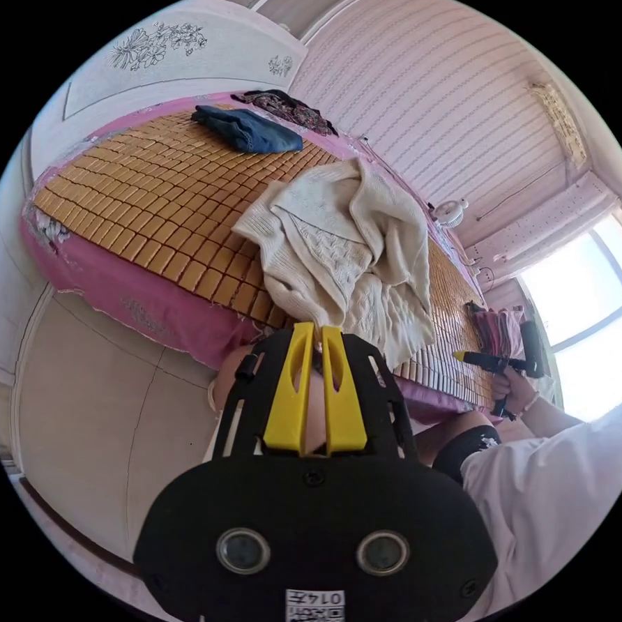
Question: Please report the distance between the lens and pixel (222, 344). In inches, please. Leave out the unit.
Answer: 9.4

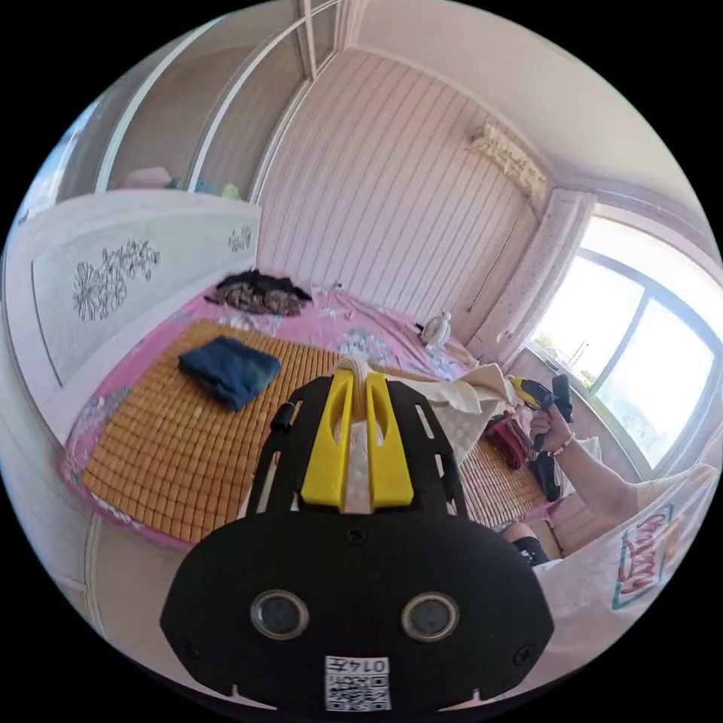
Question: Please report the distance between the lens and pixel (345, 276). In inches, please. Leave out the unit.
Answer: 68.1

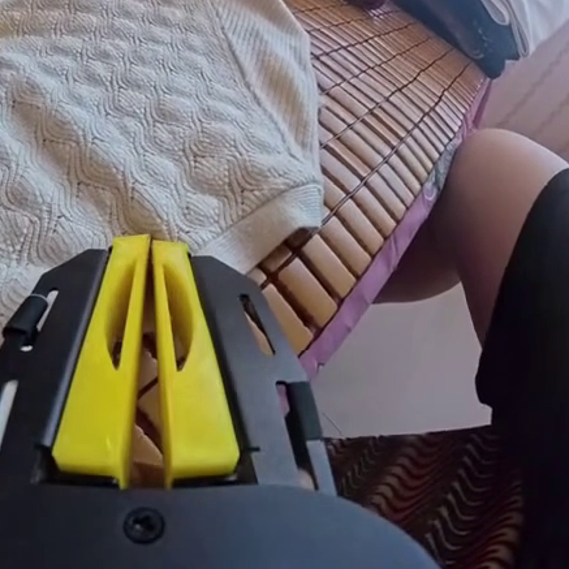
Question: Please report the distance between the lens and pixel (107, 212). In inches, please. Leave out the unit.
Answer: 5.7

